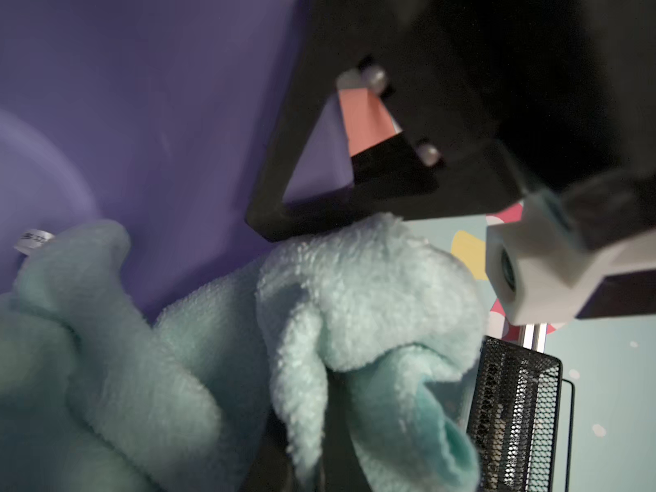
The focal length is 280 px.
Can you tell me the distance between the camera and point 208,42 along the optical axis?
76mm

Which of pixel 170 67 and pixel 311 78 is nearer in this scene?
pixel 311 78

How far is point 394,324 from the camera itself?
69 mm

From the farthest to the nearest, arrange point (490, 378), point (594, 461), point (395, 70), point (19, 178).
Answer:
1. point (594, 461)
2. point (490, 378)
3. point (19, 178)
4. point (395, 70)

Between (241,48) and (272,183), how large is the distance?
1.40 inches

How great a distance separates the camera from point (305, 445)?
0.201 ft

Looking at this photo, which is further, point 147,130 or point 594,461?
point 594,461

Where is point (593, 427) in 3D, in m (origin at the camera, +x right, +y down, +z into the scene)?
(0.440, 0.282, 0.517)

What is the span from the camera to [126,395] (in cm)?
7.2

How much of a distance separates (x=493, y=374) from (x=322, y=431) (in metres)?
0.439

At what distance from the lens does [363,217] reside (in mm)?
87

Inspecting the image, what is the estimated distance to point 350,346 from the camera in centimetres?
7.0

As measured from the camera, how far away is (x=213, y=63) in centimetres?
7.9

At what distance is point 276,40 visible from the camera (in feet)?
0.232

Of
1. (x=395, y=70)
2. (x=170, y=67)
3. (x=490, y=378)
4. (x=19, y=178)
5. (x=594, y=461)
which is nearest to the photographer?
(x=395, y=70)

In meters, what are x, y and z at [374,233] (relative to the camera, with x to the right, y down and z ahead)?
(0.012, -0.003, 0.073)

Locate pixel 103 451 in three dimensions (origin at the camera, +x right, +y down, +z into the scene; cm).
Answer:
(-6.2, 5.2, 7.0)

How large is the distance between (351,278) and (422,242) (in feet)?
0.063

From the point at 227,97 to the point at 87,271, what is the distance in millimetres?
70

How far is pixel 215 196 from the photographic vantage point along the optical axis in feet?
0.329

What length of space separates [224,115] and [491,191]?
81mm

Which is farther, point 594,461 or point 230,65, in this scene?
point 594,461

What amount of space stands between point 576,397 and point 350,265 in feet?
2.214
